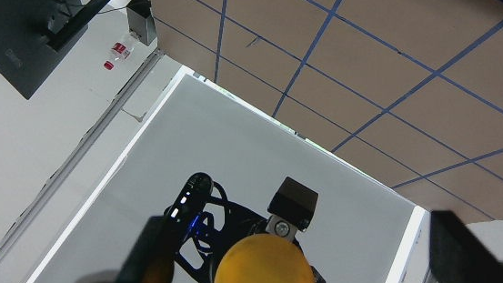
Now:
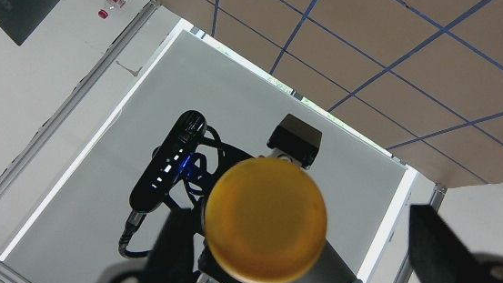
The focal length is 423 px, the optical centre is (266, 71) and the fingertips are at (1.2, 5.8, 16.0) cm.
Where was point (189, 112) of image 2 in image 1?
[197, 174]
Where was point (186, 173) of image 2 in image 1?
[195, 231]
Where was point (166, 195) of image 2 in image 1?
[177, 253]
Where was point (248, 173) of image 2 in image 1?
[249, 251]
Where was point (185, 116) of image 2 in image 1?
[193, 179]
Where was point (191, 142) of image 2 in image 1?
[199, 202]
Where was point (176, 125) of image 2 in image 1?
[185, 186]
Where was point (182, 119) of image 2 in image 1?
[191, 181]
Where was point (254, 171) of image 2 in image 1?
[254, 247]
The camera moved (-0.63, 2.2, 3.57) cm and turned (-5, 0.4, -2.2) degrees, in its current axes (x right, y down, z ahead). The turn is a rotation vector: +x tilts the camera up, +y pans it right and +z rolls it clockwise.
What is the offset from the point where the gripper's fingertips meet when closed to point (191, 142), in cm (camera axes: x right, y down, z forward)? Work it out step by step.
In image 1: (199, 202)
Lens distortion: small
Without the rotation = (199, 202) rotated by (5, -0.4, 2.2) degrees = (193, 160)
Disparity in y = 160 - 142 = 18 px
Pixels from centre = 160 - 71 = 89 px
Depth = (focal length × move down - pixels from centre × move ahead) / disparity = (423 × 2.2 - 89 × 3.57) / 18 = (930.6 - 317.73) / 18 = 612.87 / 18 = 34.0 cm
Right of the camera = (x - centre x) × depth / focal length = (191 - 266) × 34.0 / 423 = -6.0 cm
Down from the camera = (y - centre y) × depth / focal length = (142 - 71) × 34.0 / 423 = 5.7 cm
Offset = (right, down, depth) - fingertips = (-6.0, 5.7, 34.0) - (1.2, 5.8, 16.0) = (-7.2, -0.1, 18.0) cm
Between the fingers? no
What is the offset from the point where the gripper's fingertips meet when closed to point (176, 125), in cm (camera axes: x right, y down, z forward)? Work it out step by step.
In image 1: (185, 186)
Lens distortion: small
Without the rotation = (185, 186) rotated by (5, -0.4, 2.2) degrees = (180, 144)
Disparity in y = 144 - 125 = 19 px
Pixels from centre = 144 - 71 = 73 px
Depth = (focal length × move down - pixels from centre × move ahead) / disparity = (423 × 2.2 - 73 × 3.57) / 19 = (930.6 - 260.61) / 19 = 669.99 / 19 = 35.3 cm
Right of the camera = (x - centre x) × depth / focal length = (176 - 266) × 35.3 / 423 = -7.5 cm
Down from the camera = (y - centre y) × depth / focal length = (125 - 71) × 35.3 / 423 = 4.5 cm
Offset = (right, down, depth) - fingertips = (-7.5, 4.5, 35.3) - (1.2, 5.8, 16.0) = (-8.7, -1.3, 19.3) cm
Between the fingers? no
